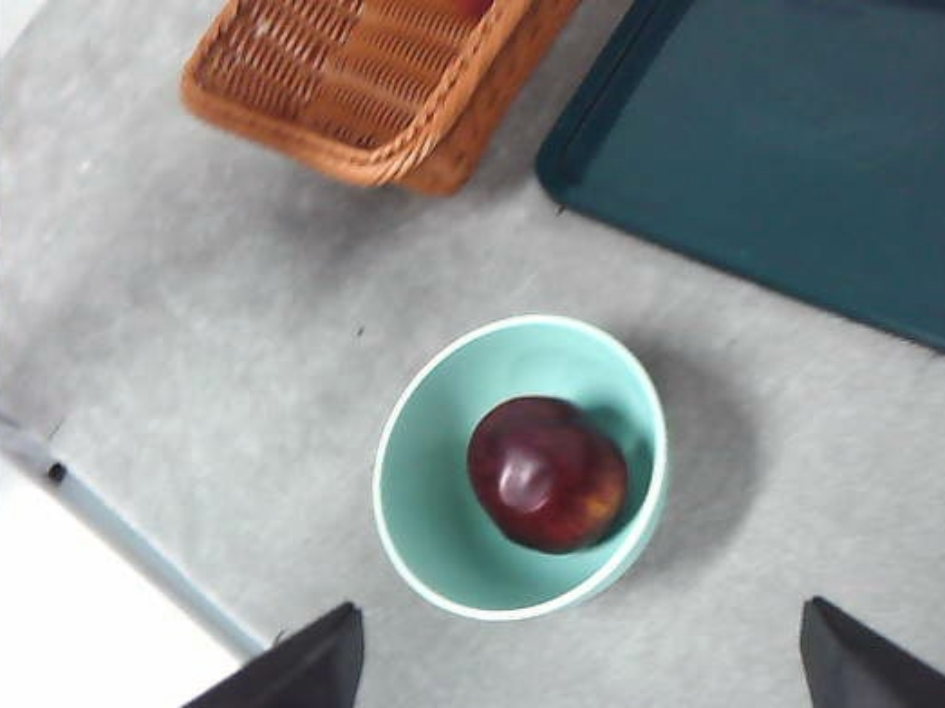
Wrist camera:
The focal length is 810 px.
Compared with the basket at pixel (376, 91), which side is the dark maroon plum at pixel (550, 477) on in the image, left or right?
Right
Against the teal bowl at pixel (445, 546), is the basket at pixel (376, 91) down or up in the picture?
Up
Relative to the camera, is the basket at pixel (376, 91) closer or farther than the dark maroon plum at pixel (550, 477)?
Farther
